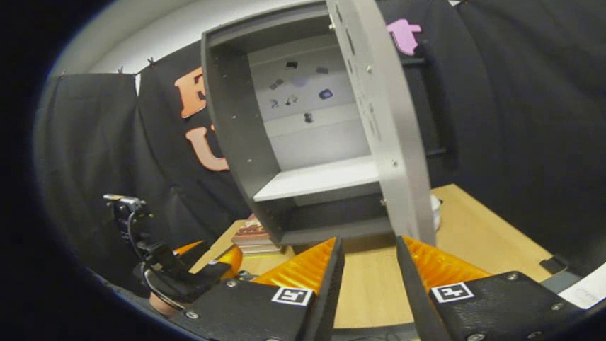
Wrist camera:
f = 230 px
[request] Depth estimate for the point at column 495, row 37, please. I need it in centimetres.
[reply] Depth: 60.1 cm.
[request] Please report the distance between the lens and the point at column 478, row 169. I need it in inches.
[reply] That's 36.6 in.
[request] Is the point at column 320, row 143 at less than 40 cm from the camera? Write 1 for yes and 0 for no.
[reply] 0
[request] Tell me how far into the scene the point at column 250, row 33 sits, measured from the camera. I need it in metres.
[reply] Around 0.542 m.
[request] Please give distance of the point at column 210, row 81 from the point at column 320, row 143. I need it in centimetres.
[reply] I get 52.1 cm.
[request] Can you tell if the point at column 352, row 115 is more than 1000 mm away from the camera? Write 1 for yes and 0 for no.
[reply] 0
